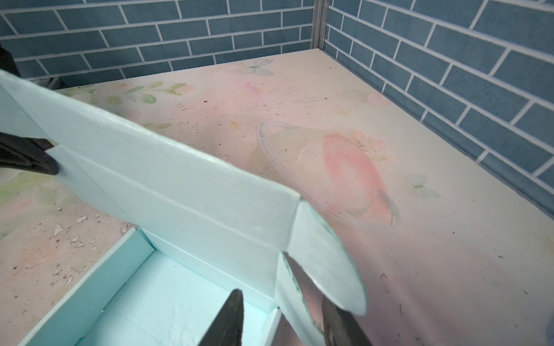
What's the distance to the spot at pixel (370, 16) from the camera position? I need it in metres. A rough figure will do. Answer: approx. 0.51 m
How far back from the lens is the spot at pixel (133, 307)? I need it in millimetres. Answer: approx. 192 mm
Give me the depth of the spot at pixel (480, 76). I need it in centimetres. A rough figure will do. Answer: approx. 33 cm
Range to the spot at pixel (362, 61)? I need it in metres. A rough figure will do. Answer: approx. 0.56 m
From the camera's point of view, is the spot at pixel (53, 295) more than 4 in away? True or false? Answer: true
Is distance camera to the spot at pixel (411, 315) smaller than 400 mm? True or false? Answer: true
